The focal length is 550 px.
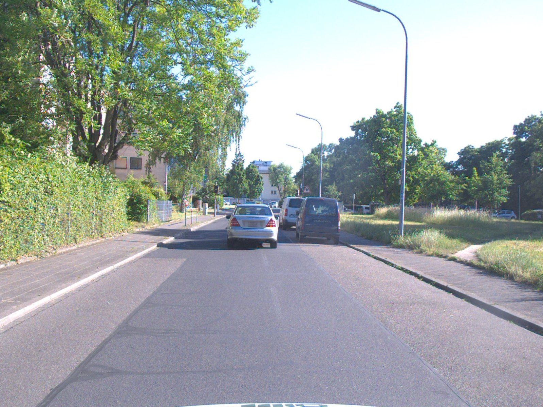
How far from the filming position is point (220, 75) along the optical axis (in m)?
21.0

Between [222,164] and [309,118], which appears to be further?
[222,164]

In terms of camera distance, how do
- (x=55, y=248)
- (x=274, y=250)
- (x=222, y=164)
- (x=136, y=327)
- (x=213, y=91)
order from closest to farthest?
(x=136, y=327) → (x=55, y=248) → (x=274, y=250) → (x=213, y=91) → (x=222, y=164)

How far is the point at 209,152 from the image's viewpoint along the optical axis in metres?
48.0

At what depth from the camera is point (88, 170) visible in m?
17.5

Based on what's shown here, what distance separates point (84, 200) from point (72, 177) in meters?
1.26

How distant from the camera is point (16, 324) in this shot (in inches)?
266

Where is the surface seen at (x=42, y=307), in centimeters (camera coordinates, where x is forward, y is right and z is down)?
(778, -329, 142)

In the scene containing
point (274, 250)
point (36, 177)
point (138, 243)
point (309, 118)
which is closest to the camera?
point (36, 177)

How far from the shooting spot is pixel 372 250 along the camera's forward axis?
18701mm

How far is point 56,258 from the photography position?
12.9 meters

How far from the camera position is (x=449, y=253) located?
16537mm

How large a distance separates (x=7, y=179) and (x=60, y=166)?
12.9 feet

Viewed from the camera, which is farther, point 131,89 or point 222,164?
point 222,164

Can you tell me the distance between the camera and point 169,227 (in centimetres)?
2846

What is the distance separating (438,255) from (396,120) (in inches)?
2047

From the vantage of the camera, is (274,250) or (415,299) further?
(274,250)

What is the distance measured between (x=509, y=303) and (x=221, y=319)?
496 cm

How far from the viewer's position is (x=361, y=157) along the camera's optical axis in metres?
66.2

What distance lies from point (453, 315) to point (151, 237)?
49.2ft

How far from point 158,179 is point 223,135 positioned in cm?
1892

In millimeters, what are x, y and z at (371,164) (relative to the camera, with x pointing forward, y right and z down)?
(68414, 12339, -4613)

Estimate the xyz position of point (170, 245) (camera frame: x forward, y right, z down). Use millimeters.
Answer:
(18531, -3442, 1360)
